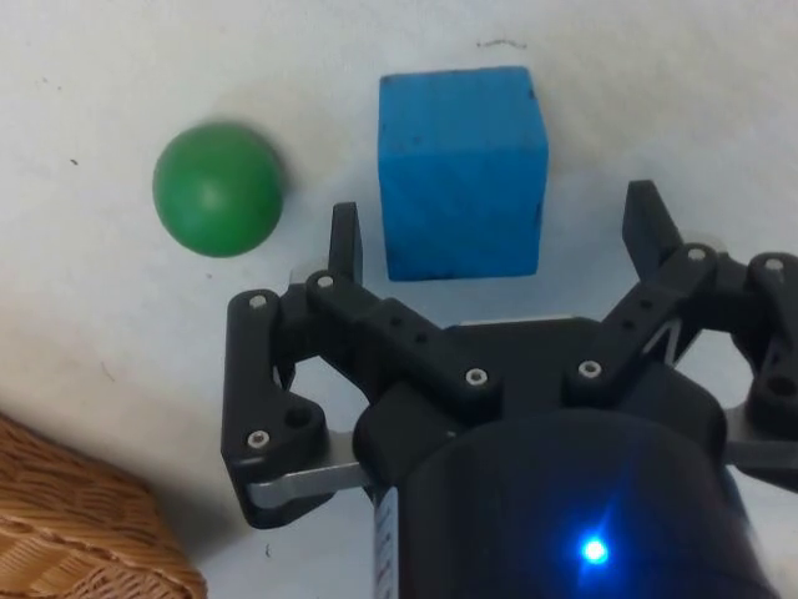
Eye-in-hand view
[request] Check whether the width of the cube located at column 461, row 171 is under 3 inches.
[reply] Yes.
[request] Ignore everything else; how wide is the ball located at column 218, row 189?
[reply] Approximately 1.7 inches.
[request] Distance from the cube located at column 461, row 171 to the ball located at column 218, row 189?
[reply] Approximately 3.0 inches.
